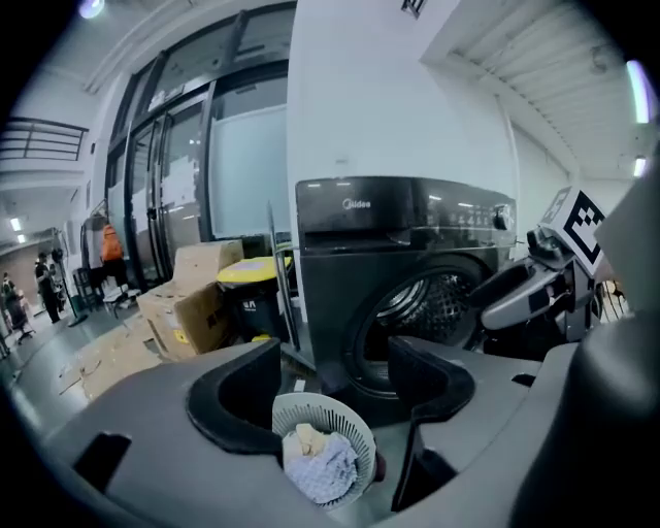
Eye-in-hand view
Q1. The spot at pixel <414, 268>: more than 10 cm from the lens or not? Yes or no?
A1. Yes.

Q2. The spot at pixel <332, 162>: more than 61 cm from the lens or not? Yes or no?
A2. Yes.

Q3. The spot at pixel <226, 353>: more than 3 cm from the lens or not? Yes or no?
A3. Yes.

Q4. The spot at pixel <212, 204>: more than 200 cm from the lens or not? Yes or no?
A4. No.

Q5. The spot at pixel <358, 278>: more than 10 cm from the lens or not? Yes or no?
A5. Yes.

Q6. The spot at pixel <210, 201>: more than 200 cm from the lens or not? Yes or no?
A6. No.

